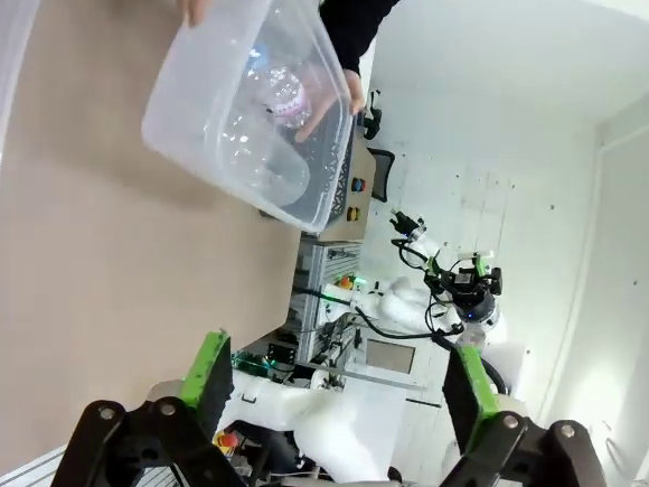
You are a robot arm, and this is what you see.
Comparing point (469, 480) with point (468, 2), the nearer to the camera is point (469, 480).
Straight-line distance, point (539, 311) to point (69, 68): 3.57 meters.
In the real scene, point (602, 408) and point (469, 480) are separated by 3.27 meters, point to point.
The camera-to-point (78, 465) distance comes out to 0.07 meters.
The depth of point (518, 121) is 3.14 meters.
